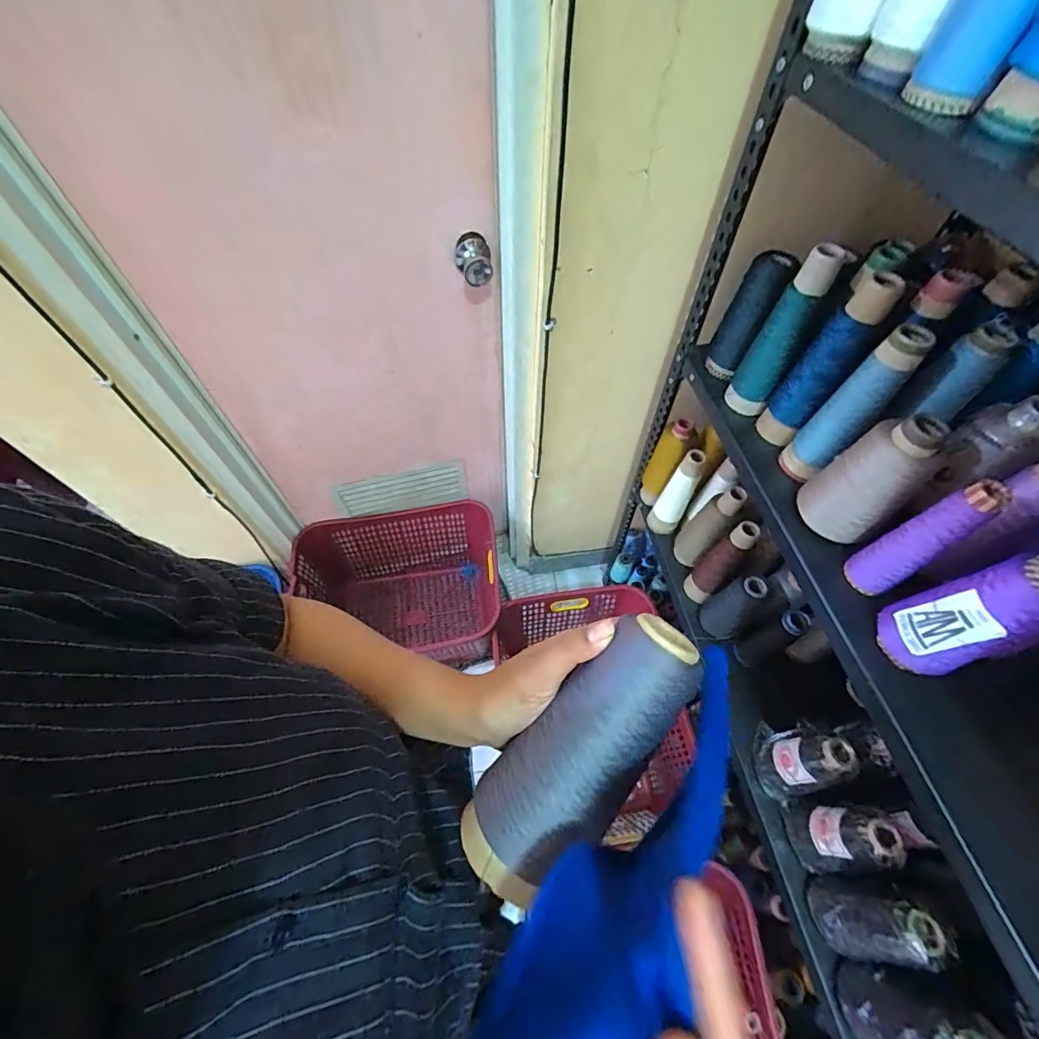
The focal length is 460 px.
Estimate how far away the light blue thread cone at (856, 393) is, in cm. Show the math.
Opposite edges: (926, 329), (789, 476)
Physical size ≈ 24.3 cm
Size in pixels = √((926 - 789)² + (476 - 329)²) = 201 px
Depth = focal length · physical size / size in pixels = 460 · 24.3 / 201 = 55.6 cm
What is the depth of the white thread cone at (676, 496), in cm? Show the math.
Opposite edges: (700, 449), (655, 533)
Physical size ≈ 19.5 cm
Size in pixels = √((700 - 655)² + (533 - 449)²) = 95 px
Depth = focal length · physical size / size in pixels = 460 · 19.5 / 95 = 94.4 cm
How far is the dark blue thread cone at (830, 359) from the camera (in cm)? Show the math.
Opposite edges: (896, 274), (766, 441)
Physical size ≈ 27.4 cm
Size in pixels = √((896 - 766)² + (441 - 274)²) = 212 px
Depth = focal length · physical size / size in pixels = 460 · 27.4 / 212 = 59.5 cm
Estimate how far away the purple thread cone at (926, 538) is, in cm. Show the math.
Opposite edges: (849, 585), (1004, 486)
Physical size ≈ 19.1 cm
Size in pixels = √((1004 - 849)² + (585 - 486)²) = 184 px
Depth = focal length · physical size / size in pixels = 460 · 19.1 / 184 = 47.8 cm
